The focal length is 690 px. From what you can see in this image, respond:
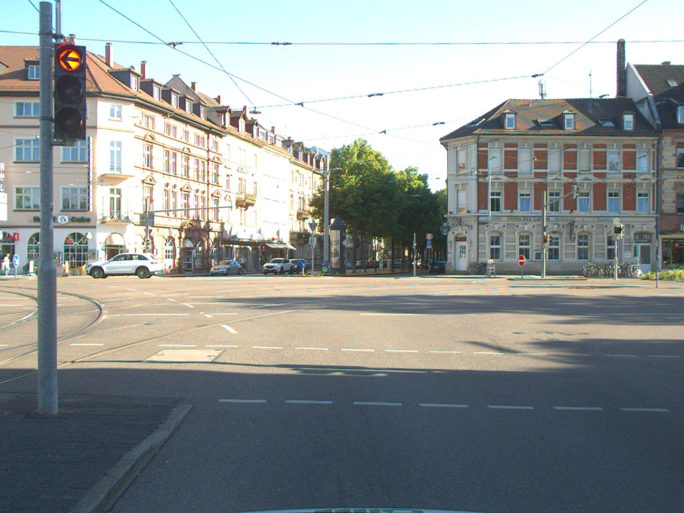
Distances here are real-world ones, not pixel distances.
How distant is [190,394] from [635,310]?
14.8m

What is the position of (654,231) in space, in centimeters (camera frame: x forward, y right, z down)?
(5851, 2635, -197)

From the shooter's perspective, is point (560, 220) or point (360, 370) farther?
point (560, 220)

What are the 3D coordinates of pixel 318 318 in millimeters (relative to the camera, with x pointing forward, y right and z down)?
(15419, -534, 1320)

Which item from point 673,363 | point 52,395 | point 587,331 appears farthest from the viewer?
point 587,331

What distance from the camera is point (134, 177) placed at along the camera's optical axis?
2298 inches

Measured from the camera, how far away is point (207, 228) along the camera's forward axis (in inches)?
2871

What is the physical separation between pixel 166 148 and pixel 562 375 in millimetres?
59772

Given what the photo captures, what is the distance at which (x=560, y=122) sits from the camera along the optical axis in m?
59.3

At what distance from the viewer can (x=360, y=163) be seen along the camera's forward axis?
67.7m

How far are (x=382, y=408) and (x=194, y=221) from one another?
215 ft

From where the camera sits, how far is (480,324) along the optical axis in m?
14.6

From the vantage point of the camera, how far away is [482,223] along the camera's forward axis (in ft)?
190

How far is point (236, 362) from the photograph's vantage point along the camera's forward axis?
920cm

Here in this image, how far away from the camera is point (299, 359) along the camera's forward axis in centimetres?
962

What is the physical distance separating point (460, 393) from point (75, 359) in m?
5.14

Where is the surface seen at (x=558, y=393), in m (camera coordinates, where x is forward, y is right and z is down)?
(7.71, 2.40, 1.45)

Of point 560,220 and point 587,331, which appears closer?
point 587,331

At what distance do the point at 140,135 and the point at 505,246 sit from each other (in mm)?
32634

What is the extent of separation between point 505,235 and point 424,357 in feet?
163

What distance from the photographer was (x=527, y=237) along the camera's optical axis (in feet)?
192

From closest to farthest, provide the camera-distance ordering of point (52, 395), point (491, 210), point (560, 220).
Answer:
point (52, 395), point (560, 220), point (491, 210)

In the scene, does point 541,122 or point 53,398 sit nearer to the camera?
point 53,398
